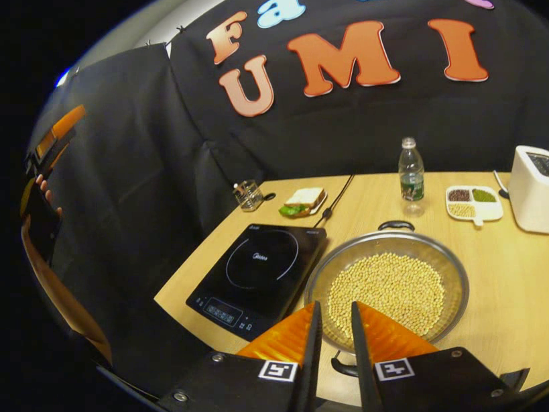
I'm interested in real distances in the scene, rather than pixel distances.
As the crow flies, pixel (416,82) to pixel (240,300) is 840 mm.
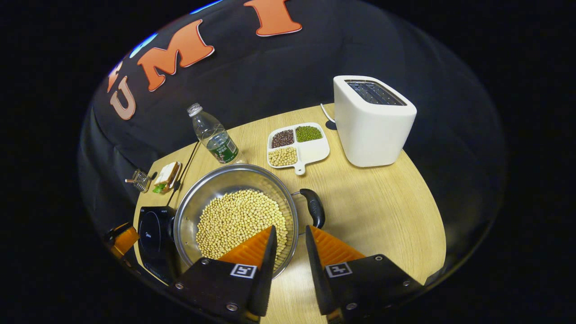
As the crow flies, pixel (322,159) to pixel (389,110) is 195 mm.
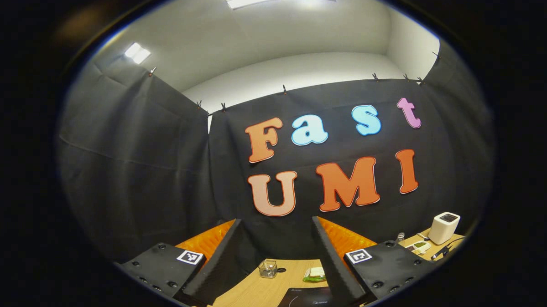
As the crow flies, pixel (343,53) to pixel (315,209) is 2631 mm.
